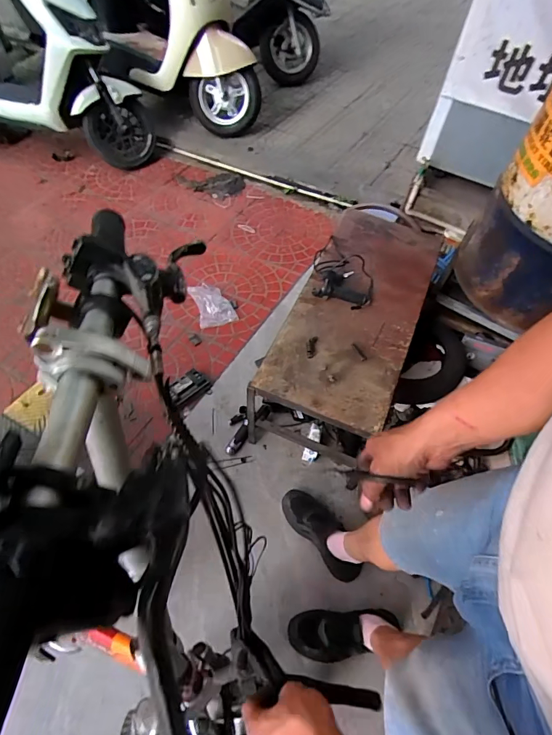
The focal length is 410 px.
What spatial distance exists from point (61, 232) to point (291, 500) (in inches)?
69.24

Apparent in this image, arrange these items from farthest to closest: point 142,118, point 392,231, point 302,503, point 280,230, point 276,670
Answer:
1. point 142,118
2. point 280,230
3. point 392,231
4. point 302,503
5. point 276,670

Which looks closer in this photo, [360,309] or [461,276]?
[360,309]

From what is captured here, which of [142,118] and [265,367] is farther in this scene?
[142,118]

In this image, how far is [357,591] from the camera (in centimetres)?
113.8

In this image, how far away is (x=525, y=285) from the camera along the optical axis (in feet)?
4.078

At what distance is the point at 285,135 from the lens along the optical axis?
2.396 m

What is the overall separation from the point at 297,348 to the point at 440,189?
1.171 meters

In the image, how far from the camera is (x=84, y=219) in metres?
2.115

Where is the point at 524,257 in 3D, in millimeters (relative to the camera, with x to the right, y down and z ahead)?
(735, -327, 1212)

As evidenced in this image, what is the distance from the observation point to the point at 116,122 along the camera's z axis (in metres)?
2.200

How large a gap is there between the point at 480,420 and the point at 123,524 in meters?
0.377

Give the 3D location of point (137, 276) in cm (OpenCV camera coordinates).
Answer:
(-11.4, -7.5, 33.7)

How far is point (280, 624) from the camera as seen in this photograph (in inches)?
42.06

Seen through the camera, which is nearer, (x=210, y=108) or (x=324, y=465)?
(x=324, y=465)

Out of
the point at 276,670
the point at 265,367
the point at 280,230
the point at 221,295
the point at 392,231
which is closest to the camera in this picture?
the point at 276,670

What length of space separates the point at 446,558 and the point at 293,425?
2.658ft

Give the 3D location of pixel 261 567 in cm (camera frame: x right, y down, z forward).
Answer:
(-3.9, 54.2, 110.8)

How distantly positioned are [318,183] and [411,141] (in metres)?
0.625

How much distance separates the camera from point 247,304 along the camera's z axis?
1.686 meters

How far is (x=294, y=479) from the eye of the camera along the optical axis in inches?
49.63

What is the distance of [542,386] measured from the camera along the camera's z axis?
15.18 inches

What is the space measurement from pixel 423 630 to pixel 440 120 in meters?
1.771
